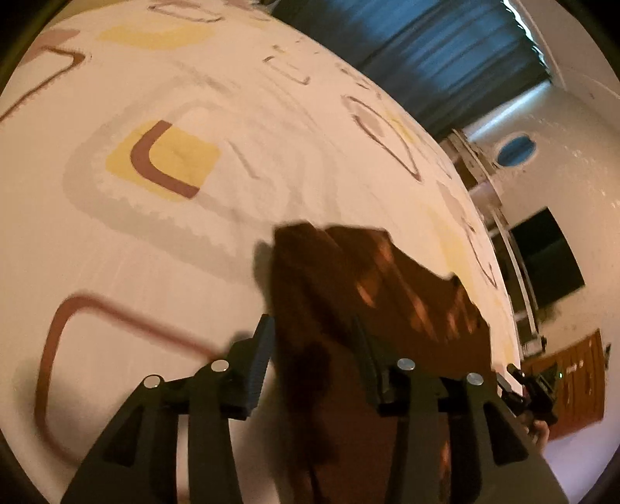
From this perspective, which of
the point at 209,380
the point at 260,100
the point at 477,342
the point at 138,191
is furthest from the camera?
the point at 477,342

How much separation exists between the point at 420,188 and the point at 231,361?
1.709 ft

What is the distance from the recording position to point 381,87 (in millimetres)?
2148

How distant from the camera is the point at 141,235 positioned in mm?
113

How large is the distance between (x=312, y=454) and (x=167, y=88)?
34.3 centimetres

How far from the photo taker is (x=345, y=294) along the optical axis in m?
0.165

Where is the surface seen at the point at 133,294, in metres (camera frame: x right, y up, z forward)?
(-0.095, -0.019, 0.098)

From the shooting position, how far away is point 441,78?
6.135 feet

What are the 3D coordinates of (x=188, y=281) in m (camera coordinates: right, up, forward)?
(-0.071, -0.012, 0.121)

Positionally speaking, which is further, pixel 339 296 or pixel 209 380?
pixel 339 296

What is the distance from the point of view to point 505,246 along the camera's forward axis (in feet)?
5.212

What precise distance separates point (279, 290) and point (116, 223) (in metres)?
0.115

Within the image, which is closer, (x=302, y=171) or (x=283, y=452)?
(x=283, y=452)

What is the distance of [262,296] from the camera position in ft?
0.481

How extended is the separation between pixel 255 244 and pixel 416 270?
0.201 meters

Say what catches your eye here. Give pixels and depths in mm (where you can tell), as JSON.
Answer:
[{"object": "dark screen", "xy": [543, 256]}, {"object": "patterned bed sheet", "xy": [155, 248], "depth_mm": 116}, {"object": "wooden cabinet", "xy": [574, 372]}]

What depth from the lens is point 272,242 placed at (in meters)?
0.170

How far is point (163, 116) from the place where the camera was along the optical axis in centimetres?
15.4
